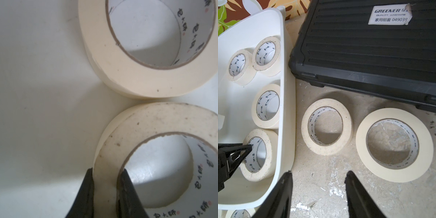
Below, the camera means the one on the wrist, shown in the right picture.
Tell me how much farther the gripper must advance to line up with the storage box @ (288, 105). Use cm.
About 18.2 centimetres along the axis.
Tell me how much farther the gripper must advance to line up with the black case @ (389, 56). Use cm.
About 16.1 centimetres along the axis.
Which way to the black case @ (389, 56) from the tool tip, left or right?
Easy: right.
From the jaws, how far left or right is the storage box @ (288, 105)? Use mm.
65 millimetres to the left, more or less.
